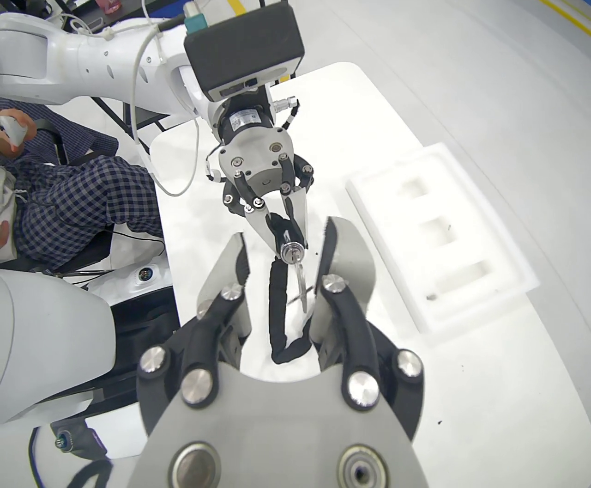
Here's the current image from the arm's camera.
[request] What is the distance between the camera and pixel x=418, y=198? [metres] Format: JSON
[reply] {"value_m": 0.403}
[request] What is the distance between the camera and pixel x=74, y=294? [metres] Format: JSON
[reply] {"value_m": 0.345}
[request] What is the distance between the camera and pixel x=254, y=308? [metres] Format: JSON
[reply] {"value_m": 0.410}
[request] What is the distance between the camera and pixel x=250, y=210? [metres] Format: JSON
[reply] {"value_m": 0.202}
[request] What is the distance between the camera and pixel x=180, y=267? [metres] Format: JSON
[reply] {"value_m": 0.454}
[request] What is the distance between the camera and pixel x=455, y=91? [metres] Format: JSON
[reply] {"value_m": 1.212}
